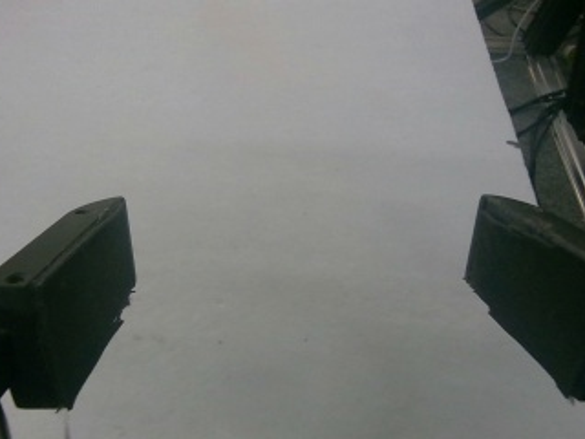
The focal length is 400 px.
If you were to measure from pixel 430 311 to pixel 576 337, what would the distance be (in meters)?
0.071

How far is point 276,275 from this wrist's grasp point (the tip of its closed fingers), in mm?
38

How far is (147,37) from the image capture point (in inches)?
8.46

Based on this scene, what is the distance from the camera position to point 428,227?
0.525 ft

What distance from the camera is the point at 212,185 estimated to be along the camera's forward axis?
0.166 m

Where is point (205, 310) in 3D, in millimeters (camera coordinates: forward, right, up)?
(139, -31, -32)

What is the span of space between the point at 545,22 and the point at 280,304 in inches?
74.39

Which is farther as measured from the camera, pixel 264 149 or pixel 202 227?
pixel 264 149

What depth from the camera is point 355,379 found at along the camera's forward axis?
0.129 meters

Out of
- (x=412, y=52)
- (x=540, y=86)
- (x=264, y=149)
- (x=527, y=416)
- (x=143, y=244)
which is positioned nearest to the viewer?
(x=527, y=416)

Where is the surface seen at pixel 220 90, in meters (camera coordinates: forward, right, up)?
(0.196, -0.036, 0.064)

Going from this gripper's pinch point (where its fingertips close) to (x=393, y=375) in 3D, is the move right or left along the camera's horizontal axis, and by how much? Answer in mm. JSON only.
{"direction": "right", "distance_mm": 30}

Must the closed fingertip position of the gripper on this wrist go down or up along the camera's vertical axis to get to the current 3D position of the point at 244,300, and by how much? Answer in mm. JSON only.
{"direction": "down", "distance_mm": 23}

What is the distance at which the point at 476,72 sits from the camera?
20.9 cm

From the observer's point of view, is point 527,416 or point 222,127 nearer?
point 527,416

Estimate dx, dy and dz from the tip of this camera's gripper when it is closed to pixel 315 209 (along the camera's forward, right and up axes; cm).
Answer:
(5.0, 0.6, 1.1)

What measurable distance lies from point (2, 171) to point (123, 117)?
5.6 cm

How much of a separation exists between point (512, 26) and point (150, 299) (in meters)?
1.995

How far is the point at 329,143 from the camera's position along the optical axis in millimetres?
181

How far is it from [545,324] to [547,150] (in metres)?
1.447

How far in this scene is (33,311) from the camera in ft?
0.199

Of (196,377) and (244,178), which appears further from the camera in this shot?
(244,178)

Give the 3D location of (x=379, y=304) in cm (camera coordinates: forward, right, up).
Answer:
(14.3, 3.1, -3.0)

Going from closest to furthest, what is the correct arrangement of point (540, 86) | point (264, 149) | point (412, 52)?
point (264, 149) → point (412, 52) → point (540, 86)

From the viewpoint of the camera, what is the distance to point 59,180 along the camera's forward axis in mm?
164

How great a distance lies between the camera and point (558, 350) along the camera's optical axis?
7.6cm

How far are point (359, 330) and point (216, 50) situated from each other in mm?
161
